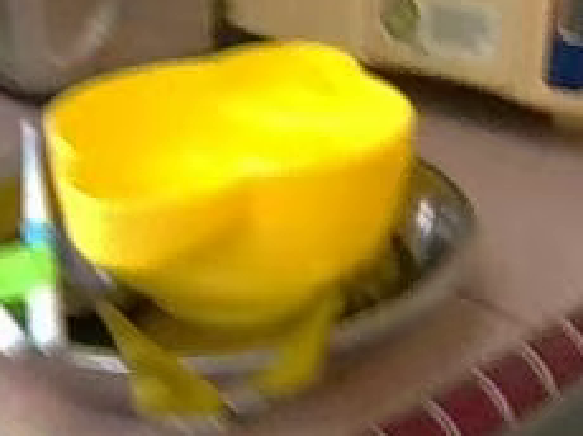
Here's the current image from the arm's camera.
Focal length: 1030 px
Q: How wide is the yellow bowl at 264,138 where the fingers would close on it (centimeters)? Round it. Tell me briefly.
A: The yellow bowl at 264,138 measures 9 cm across.
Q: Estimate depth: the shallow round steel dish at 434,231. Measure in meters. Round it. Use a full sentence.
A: The shallow round steel dish at 434,231 has a depth from the camera of 0.29 m.
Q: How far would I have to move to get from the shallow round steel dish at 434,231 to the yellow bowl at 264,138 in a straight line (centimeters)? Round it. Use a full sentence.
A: Taking depth into account, the shallow round steel dish at 434,231 and the yellow bowl at 264,138 are 8 cm apart.
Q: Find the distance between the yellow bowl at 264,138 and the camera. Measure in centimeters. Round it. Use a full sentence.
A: The distance between the lens and the yellow bowl at 264,138 is 34 cm.
